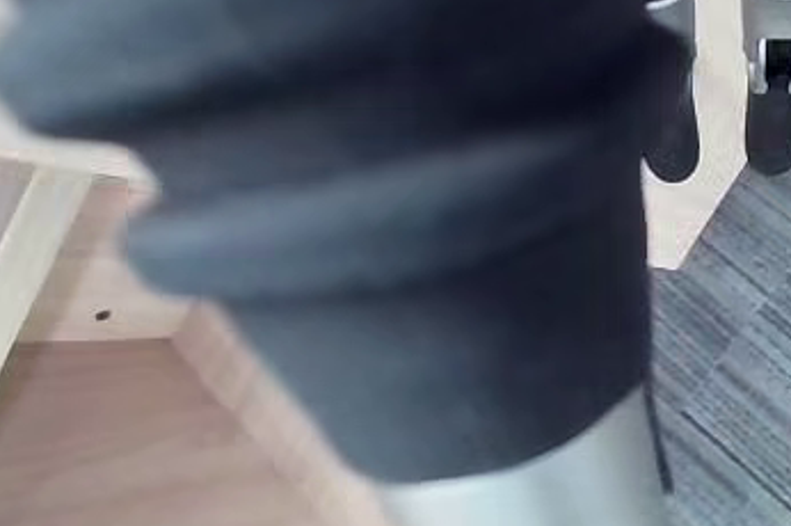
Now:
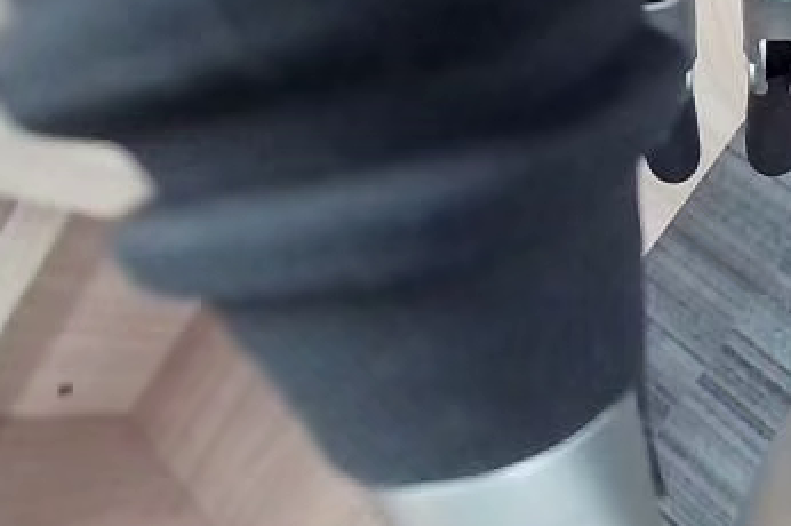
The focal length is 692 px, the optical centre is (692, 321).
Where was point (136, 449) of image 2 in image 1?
[180, 377]
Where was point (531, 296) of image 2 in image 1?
on the gripper
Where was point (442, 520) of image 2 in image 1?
on the gripper
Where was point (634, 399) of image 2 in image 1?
on the gripper
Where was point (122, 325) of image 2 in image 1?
hidden
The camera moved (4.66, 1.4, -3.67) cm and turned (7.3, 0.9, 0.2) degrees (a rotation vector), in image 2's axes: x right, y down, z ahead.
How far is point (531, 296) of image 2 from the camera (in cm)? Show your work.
Same point in image 1: it moves with the camera, so can't triangulate
Depth: about 5.5 cm
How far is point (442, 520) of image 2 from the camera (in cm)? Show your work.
Same point in image 1: it moves with the camera, so can't triangulate
Depth: about 6.2 cm
